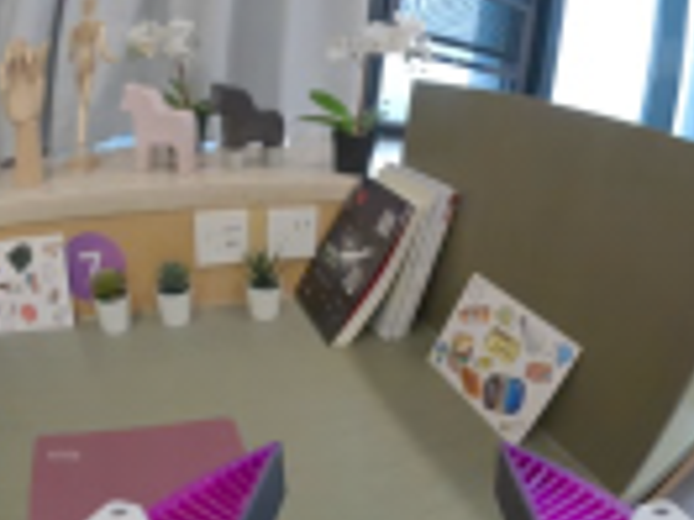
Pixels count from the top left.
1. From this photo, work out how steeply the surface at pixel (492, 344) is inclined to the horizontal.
69 deg
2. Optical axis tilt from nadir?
66 deg
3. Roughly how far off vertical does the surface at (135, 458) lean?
89 deg
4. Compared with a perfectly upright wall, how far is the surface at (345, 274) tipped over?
27 deg
